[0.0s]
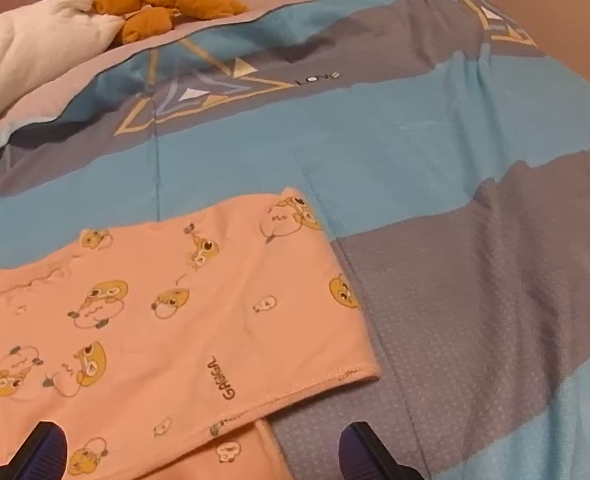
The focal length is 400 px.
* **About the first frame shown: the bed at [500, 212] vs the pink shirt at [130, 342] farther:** The bed
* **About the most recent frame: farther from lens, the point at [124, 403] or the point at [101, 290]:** The point at [101, 290]
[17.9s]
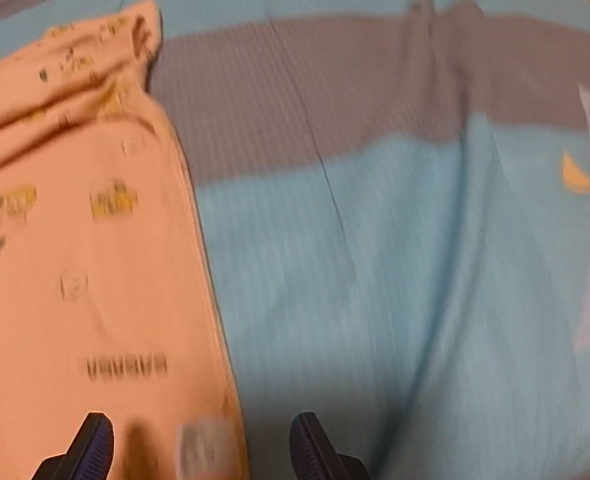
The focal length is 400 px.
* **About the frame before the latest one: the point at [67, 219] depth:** 0.354 m
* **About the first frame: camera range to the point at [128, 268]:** 0.282 m
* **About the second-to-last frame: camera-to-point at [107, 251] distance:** 0.296 m
